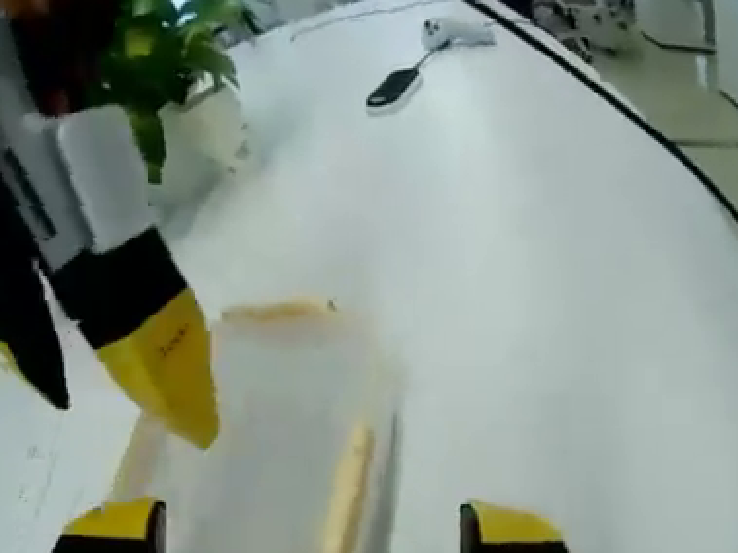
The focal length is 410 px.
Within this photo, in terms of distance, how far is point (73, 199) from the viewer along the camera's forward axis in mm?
67

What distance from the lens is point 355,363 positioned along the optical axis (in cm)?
25.3

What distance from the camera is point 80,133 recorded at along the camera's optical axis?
0.061m

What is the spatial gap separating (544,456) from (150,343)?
7.29 inches

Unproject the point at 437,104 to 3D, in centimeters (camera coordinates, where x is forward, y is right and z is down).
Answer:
(47.1, 8.8, -21.2)

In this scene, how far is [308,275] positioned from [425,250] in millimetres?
93

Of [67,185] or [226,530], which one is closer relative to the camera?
[67,185]

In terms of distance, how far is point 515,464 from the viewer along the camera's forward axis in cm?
18.2

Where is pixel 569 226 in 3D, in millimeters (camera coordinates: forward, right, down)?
(277, 149, -39)

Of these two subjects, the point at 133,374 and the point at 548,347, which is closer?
the point at 133,374

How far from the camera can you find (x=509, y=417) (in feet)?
0.656

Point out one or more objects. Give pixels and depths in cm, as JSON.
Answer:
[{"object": "plant", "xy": [164, 37], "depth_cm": 33.0}, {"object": "white desk", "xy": [553, 281], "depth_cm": 25.1}]

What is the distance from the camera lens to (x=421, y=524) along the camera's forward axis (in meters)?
0.174

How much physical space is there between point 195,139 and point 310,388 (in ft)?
1.109

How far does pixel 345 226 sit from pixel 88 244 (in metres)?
0.284

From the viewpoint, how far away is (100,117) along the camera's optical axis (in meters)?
0.064

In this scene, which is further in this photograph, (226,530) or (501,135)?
(501,135)

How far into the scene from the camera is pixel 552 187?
0.311 metres
